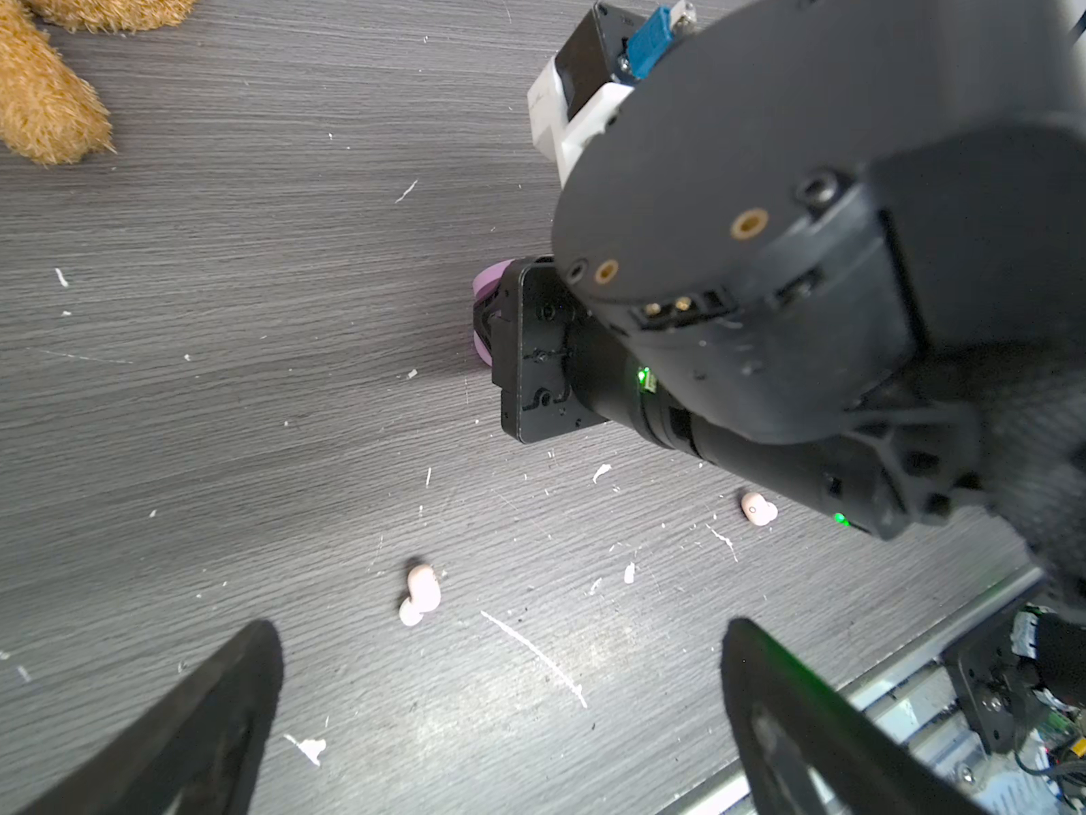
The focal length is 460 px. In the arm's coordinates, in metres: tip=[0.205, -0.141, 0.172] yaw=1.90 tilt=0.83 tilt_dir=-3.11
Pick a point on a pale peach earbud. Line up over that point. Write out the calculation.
Pale peach earbud: at (419, 595)
Where the gripper would land: (396, 589)
Gap right in the image ≈ 0.010 m
Gap up in the image ≈ -0.002 m
Image right, in the arm's axes = (cos(yaw), sin(yaw)) = (cos(1.90), sin(1.90)) = (-0.323, 0.946)
Image up, in the arm's axes = (-sin(yaw), cos(yaw)) = (-0.946, -0.323)
Move = gap right × image right + gap up × image up = 0.010 × (-0.323, 0.946) + (-0.002) × (-0.946, -0.323) = (-0.001, 0.010) m
Goal = tip + move = (0.205, -0.141) + (-0.001, 0.010) = (0.204, -0.131) m
Distance to move = √((-0.001)² + 0.010²) = 0.010 m
Lined up before moving (within 0.02 m)? 0.010 < 0.02, so yes
